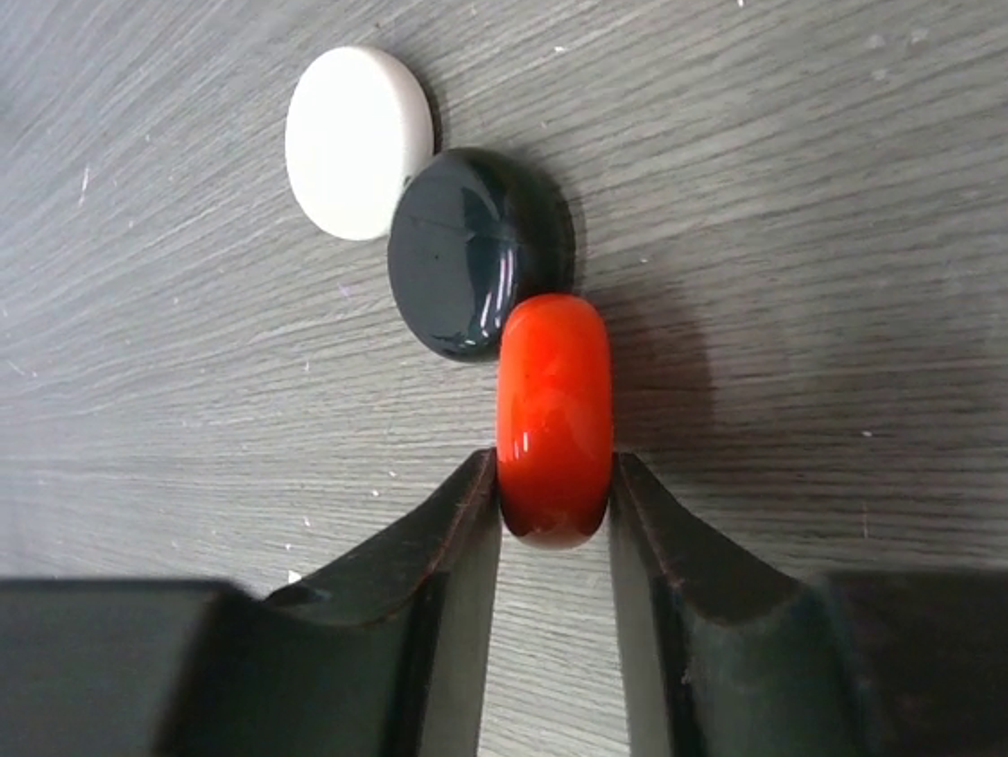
**Question:** In the real world, how long is the red-orange puck at (x=556, y=397)? [centimeters] Leave out the unit.
**Answer:** 4.5

**Question:** Kindly provide the distance between the red-orange puck at (x=556, y=397) and the white round puck at (x=361, y=131). [centimeters] Leave out the unit.
**Answer:** 9.7

**Question:** Measure the width of the red-orange puck at (x=556, y=397) from the image. [centimeters] Leave out the unit.
**Answer:** 2.0

